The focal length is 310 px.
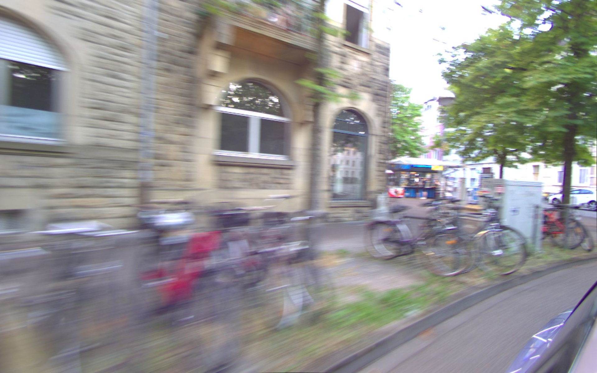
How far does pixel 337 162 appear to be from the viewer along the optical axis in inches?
635

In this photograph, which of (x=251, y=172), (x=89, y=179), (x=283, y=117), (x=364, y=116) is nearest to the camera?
(x=89, y=179)

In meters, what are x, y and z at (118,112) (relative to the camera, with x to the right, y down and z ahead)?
(-3.47, -1.33, 6.09)

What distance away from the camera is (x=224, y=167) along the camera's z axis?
744cm

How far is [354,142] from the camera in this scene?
522 inches

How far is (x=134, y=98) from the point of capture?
6.34 meters

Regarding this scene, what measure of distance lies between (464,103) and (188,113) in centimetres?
933

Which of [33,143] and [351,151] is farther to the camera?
[351,151]

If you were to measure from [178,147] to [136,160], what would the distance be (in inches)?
35.0

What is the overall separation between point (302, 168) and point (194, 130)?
10.0 ft

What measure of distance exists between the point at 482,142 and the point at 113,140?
19.8 metres

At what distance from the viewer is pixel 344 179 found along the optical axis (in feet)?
53.1

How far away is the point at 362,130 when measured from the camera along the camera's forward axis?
34.9ft

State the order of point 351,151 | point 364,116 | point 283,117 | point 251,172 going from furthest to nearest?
1. point 351,151
2. point 364,116
3. point 283,117
4. point 251,172

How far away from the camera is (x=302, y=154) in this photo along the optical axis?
8.58m

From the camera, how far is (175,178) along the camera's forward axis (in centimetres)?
687

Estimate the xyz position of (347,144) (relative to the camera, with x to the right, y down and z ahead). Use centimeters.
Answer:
(275, -193, 1618)

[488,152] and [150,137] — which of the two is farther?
[488,152]

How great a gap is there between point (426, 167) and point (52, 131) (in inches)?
947

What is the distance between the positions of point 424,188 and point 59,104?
23.4 meters

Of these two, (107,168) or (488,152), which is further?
(488,152)

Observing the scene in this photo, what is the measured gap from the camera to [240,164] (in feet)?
25.3

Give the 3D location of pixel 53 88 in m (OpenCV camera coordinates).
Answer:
(-4.61, -1.74, 5.89)
